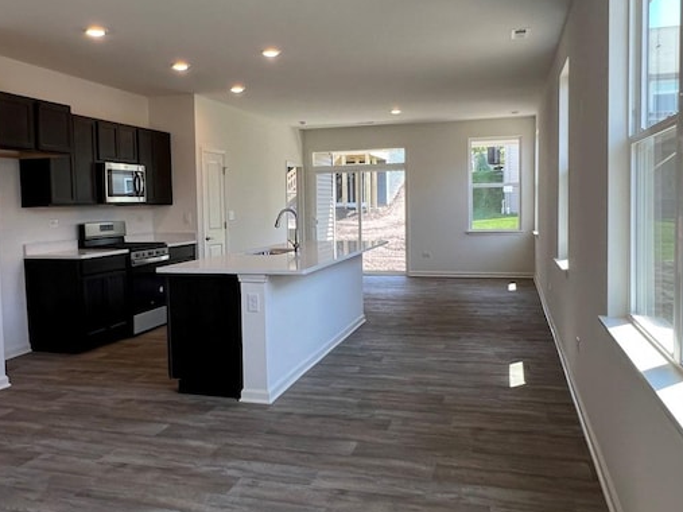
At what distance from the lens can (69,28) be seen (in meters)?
4.45

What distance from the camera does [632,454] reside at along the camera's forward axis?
2277mm

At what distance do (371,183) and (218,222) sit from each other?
402 cm

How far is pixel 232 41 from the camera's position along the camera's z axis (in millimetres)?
4995

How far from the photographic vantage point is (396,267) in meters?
11.1

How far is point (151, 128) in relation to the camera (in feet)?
23.9

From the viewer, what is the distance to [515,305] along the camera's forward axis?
762 centimetres

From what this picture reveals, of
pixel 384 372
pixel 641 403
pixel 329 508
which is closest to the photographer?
pixel 641 403

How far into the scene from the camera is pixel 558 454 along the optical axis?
3.20 meters

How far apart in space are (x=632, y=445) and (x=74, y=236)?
5435 millimetres

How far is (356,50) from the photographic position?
5429 mm

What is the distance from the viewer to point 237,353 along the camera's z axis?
4107 mm

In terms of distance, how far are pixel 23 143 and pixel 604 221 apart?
14.4 feet

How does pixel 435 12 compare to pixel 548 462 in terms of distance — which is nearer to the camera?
pixel 548 462

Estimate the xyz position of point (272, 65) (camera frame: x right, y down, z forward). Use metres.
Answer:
(-0.68, -1.88, 5.90)

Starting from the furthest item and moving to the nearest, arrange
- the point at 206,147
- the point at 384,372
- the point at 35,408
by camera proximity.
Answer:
the point at 206,147
the point at 384,372
the point at 35,408

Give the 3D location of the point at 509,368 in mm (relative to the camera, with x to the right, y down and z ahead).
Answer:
(1306, 873, 4831)

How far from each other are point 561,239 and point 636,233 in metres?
2.94

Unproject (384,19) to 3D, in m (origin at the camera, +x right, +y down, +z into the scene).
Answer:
(0.32, -1.78, 4.54)

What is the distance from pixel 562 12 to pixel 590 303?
241cm

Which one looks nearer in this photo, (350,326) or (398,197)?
(350,326)

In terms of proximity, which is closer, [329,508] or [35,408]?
[329,508]

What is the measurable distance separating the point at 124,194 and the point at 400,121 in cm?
547
